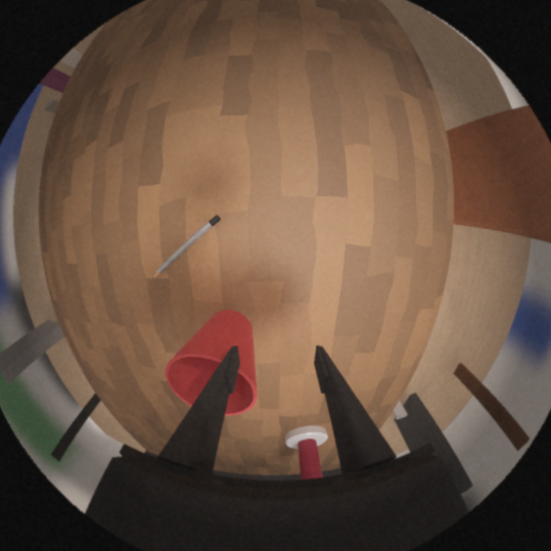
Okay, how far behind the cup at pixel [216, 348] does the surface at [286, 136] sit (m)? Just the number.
0.032
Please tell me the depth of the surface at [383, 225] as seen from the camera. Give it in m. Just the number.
0.192
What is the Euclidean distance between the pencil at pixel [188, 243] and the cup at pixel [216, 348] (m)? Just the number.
0.117
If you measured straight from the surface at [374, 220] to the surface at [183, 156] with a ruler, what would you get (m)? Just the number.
0.230
